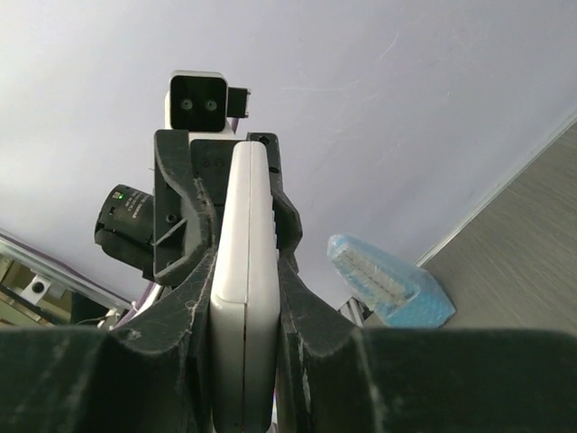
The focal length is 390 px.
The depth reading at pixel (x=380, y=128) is 0.71 m.
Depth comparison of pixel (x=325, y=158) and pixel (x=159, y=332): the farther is pixel (x=325, y=158).
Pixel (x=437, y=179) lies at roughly 0.77 m from the camera.
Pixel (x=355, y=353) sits 0.04 m from the camera.
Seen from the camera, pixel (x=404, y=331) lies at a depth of 0.04 m.
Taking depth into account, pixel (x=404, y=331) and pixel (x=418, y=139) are 0.74 m apart.
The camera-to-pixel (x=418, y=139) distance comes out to 0.73 m.
